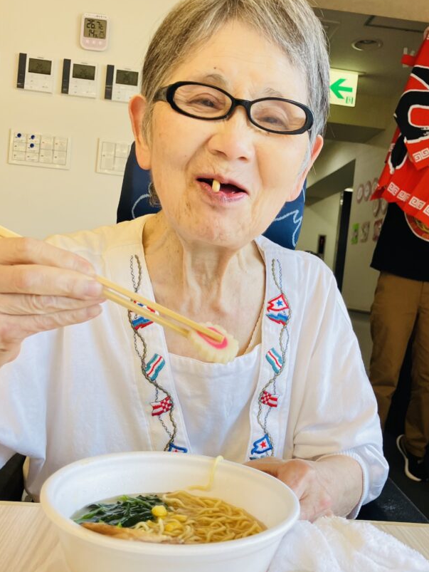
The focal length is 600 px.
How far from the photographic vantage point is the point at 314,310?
1.27 m

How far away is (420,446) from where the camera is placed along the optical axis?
3.73 m

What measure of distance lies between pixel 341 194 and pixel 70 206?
6508 mm

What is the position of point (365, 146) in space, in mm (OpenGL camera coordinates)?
(1643, 1516, -6604)

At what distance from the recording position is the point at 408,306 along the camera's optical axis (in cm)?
363

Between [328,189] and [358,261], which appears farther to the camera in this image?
[328,189]

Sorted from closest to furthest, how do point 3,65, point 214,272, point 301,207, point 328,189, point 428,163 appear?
point 214,272, point 301,207, point 3,65, point 428,163, point 328,189

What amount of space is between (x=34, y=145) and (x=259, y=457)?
210cm

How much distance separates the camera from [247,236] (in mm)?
1028

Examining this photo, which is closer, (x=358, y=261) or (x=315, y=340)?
(x=315, y=340)

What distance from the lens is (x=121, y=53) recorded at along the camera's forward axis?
280 centimetres

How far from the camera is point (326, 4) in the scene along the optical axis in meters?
3.41

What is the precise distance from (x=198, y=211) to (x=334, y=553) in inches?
22.2

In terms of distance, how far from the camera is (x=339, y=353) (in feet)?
4.10

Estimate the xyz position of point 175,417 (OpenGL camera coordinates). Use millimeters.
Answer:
(-73, -244, -1104)

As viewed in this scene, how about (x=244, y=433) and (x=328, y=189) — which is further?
(x=328, y=189)

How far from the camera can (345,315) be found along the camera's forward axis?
4.32ft

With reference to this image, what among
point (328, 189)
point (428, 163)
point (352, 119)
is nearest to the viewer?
point (428, 163)

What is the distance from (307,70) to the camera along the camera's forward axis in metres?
1.06

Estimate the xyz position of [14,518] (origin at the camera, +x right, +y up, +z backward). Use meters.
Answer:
(-0.27, -0.31, -0.79)

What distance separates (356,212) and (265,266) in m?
5.55

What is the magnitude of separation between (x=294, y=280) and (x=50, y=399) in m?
0.56
